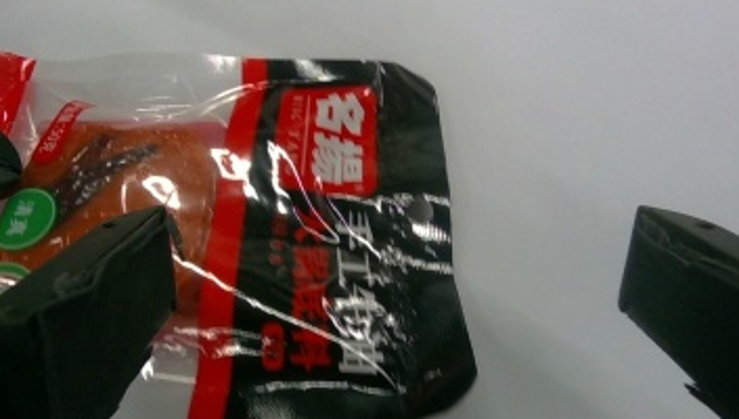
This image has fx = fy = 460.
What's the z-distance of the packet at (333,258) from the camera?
roughly 123 mm

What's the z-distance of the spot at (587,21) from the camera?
roughly 187 mm

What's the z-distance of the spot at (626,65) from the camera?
roughly 179 mm

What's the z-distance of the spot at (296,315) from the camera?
roughly 114 mm

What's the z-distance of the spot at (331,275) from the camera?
roughly 121 mm

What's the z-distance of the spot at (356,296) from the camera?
roughly 120 mm

